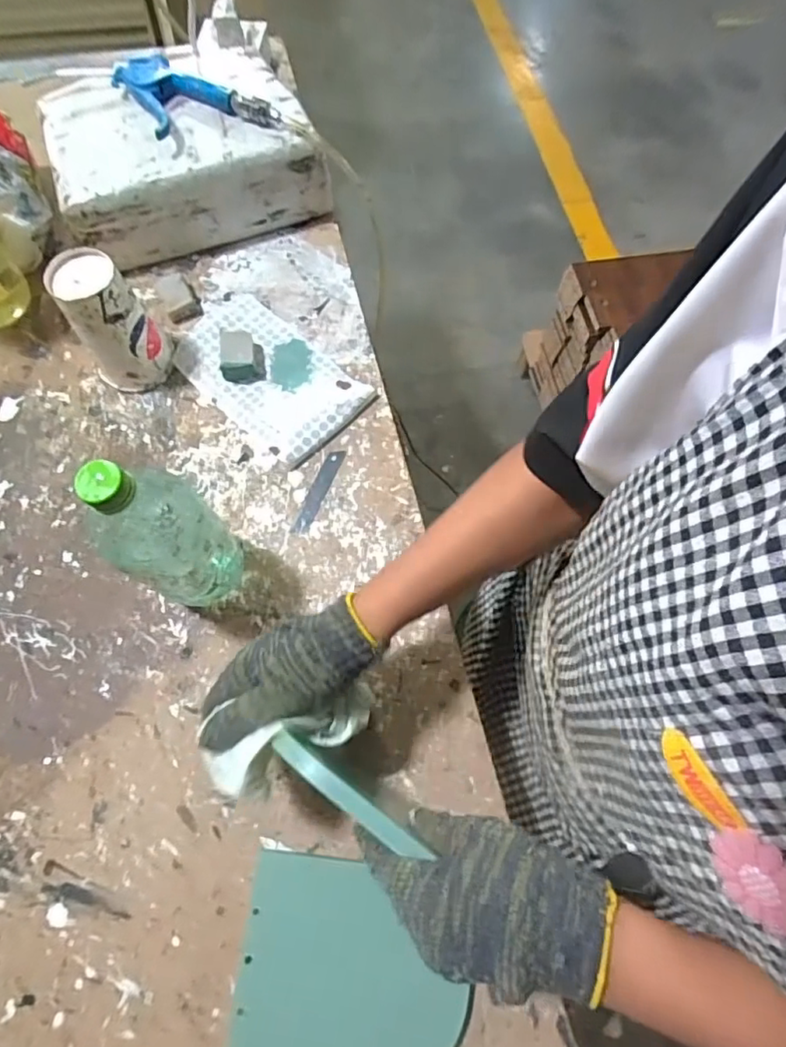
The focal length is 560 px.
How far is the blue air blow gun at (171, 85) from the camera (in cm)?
61.4
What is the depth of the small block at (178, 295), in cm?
64.0
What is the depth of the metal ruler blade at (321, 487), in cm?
56.8
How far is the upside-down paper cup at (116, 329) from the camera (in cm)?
56.7
